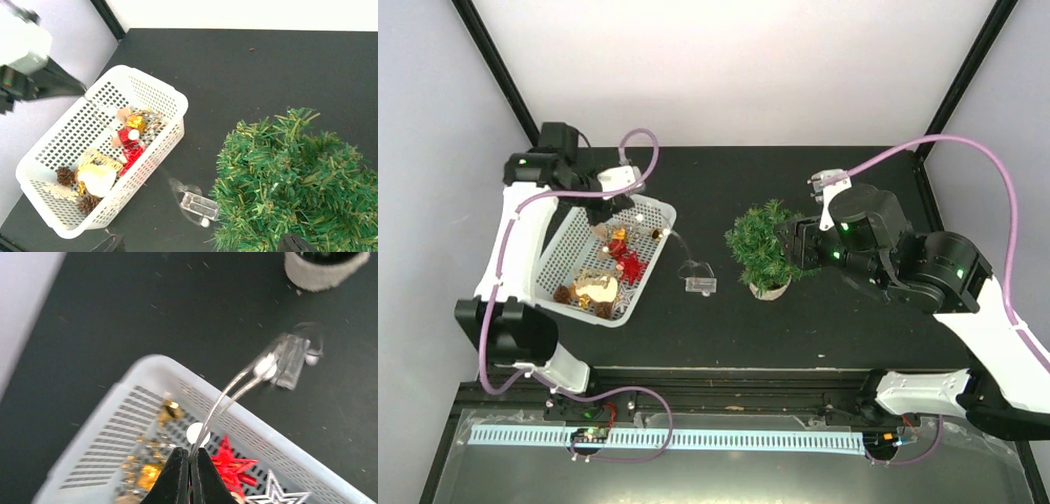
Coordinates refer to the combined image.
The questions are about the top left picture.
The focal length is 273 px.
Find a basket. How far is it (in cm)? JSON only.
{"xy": [177, 101], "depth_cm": 55.0}
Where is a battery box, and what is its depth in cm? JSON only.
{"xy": [199, 206], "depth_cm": 53.0}
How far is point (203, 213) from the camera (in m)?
0.52
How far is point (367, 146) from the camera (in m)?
0.48
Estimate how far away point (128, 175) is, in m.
0.49
